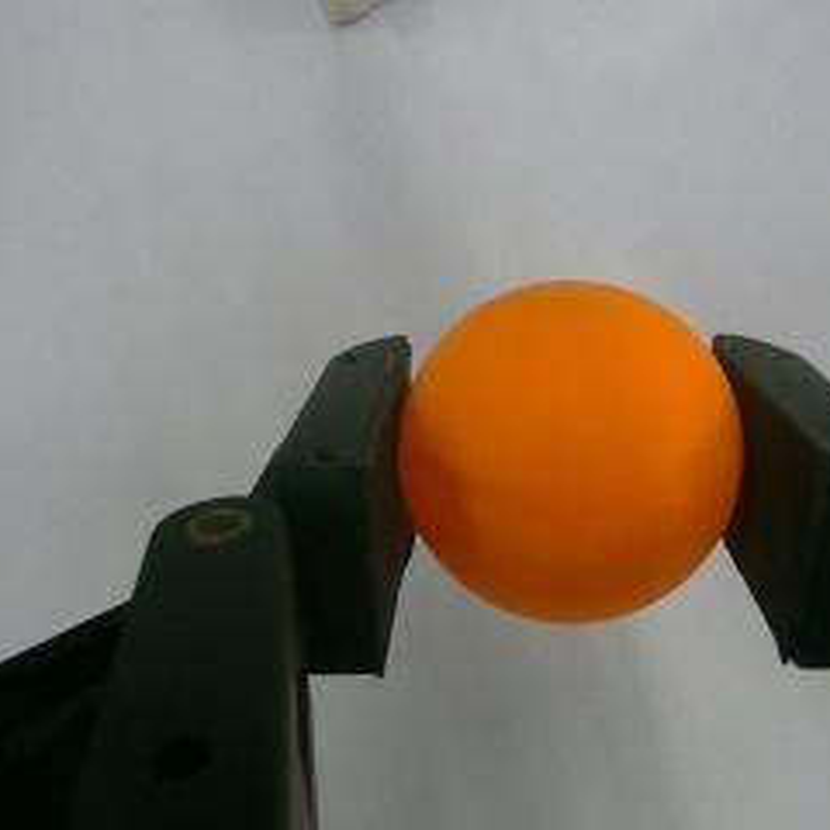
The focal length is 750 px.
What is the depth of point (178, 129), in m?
0.204
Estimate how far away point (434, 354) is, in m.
0.099
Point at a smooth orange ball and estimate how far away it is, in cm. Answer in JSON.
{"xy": [572, 430], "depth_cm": 8.8}
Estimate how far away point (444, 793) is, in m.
0.186
